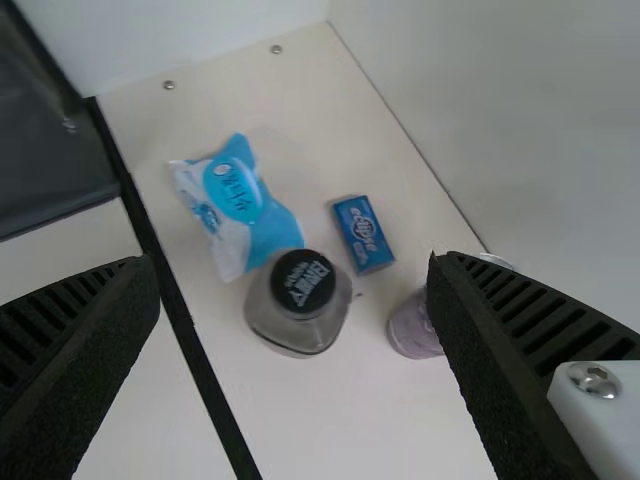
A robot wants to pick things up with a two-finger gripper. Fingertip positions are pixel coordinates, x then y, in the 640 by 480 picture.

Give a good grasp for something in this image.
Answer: [[333, 246], [386, 229]]

